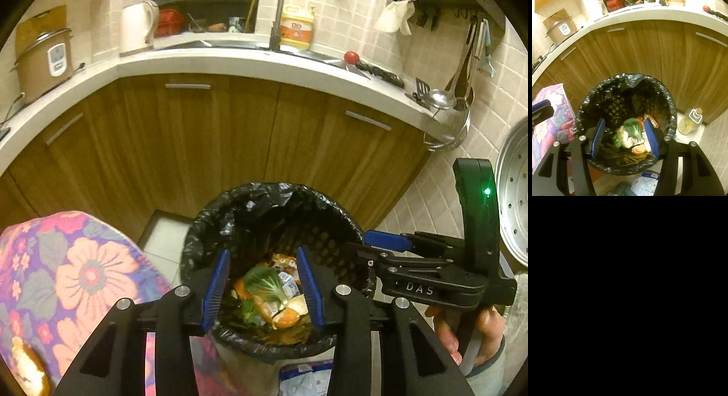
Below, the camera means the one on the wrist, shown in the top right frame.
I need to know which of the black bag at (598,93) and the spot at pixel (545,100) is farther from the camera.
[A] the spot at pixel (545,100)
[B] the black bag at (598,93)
[B] the black bag at (598,93)
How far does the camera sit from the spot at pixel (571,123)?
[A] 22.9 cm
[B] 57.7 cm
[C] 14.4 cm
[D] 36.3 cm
[A] 22.9 cm
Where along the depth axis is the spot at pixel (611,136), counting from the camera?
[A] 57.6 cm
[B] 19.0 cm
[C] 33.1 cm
[C] 33.1 cm
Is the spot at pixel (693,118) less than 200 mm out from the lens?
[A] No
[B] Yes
[A] No
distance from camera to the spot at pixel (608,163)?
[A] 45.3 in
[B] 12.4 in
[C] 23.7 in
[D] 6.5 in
[D] 6.5 in
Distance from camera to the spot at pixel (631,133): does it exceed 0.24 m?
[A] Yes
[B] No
[A] Yes
